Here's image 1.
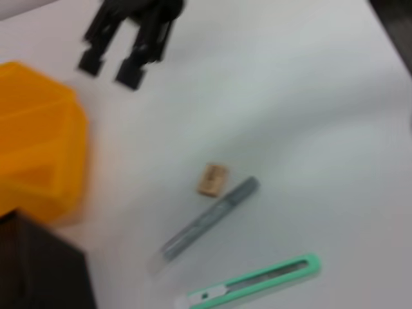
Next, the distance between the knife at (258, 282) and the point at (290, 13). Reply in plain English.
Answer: The point at (290, 13) lies at a distance from the knife at (258, 282) of about 34.8 centimeters.
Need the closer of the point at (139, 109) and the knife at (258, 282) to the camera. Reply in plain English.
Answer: Out of the point at (139, 109) and the knife at (258, 282), closest to the camera is the knife at (258, 282).
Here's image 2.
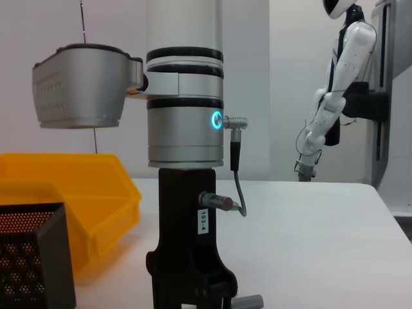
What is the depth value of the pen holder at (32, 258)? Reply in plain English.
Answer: From the viewpoint of this photo, the pen holder at (32, 258) is 31.7 centimeters away.
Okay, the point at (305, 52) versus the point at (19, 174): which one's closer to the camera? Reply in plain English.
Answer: Checking the point at (305, 52) against the point at (19, 174), the one with less depth is the point at (19, 174).
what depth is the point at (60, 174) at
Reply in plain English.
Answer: From the lens, the point at (60, 174) is about 56.2 centimeters away.
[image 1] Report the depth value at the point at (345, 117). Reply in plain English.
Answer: The camera sees the point at (345, 117) at a depth of 40.5 centimeters.
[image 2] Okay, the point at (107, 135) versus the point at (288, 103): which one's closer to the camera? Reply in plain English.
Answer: Checking the point at (107, 135) against the point at (288, 103), the one with less depth is the point at (107, 135).
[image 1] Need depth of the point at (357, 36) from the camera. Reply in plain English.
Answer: The depth of the point at (357, 36) is 45.9 centimeters.
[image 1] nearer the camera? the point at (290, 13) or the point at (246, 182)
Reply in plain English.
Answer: The nearer to the camera, of the point at (290, 13) and the point at (246, 182), is the point at (246, 182).
